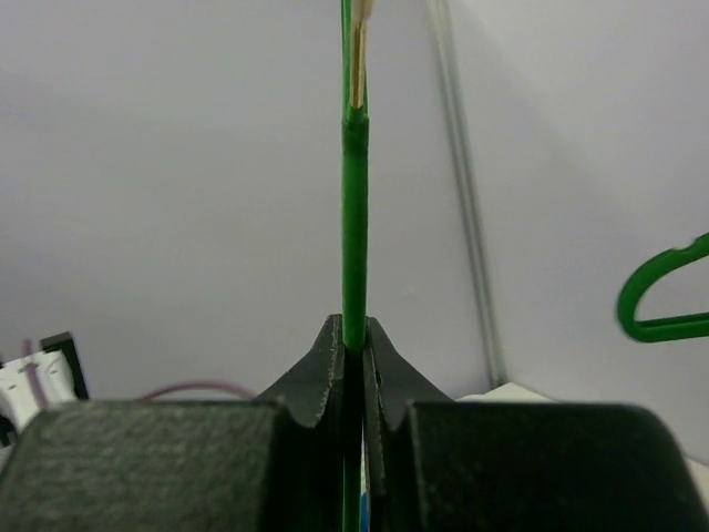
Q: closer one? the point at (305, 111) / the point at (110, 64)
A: the point at (110, 64)
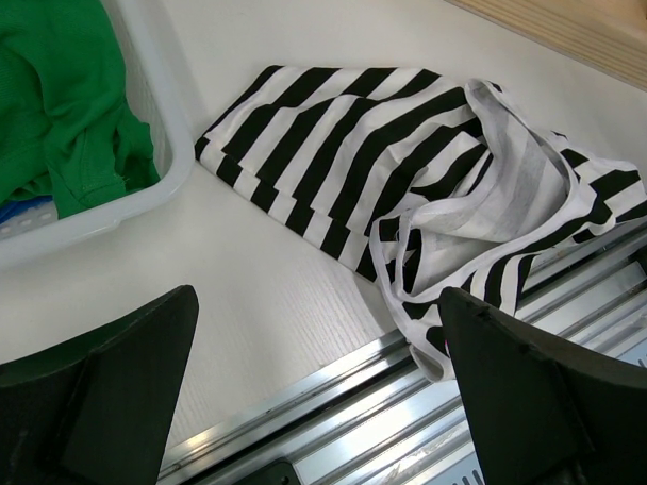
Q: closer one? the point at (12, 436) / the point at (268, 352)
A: the point at (12, 436)
